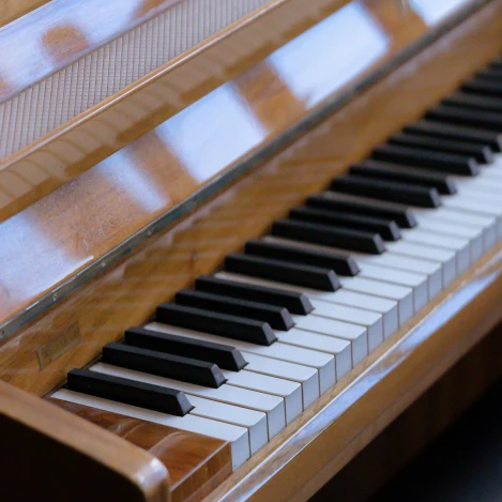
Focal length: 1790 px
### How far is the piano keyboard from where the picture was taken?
roughly 1.39 m

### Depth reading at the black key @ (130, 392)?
roughly 1.21 m

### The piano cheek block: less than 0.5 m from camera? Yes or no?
no

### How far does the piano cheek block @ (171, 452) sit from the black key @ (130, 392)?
roughly 0.08 m

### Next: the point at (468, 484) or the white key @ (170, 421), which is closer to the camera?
the white key @ (170, 421)

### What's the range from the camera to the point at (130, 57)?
roughly 1.24 m

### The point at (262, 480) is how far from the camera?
roughly 1.20 m

